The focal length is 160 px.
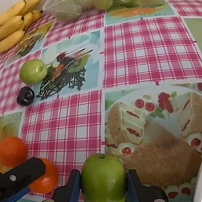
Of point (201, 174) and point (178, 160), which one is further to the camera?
point (178, 160)

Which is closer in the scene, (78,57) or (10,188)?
(10,188)

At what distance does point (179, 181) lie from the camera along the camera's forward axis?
109 millimetres

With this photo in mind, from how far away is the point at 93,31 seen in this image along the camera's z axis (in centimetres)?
24.5

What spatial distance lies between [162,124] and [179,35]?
0.133m

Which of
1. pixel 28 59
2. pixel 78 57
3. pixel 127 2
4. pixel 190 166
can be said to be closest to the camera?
pixel 190 166

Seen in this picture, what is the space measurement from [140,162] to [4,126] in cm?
21.8

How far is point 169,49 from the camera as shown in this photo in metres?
0.178

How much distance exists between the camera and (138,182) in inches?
3.48

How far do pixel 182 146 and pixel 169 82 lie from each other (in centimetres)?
6.8

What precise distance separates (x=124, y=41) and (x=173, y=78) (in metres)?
0.090

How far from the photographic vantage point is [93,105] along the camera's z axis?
0.175 metres

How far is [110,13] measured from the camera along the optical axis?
0.256m

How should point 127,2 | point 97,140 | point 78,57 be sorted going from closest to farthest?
point 97,140, point 78,57, point 127,2

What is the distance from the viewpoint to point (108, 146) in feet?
0.484

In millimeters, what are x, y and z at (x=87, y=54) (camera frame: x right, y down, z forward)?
(-19, -68, 221)

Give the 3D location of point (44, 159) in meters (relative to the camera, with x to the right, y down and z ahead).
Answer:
(-0.060, 0.059, 0.148)

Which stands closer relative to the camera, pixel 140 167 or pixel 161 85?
pixel 140 167

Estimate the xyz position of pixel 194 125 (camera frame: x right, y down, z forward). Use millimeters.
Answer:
(88, 19, 126)

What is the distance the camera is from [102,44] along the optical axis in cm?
22.3

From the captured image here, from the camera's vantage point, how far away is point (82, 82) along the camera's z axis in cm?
19.9

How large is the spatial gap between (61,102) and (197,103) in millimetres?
157

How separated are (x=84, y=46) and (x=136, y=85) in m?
0.115
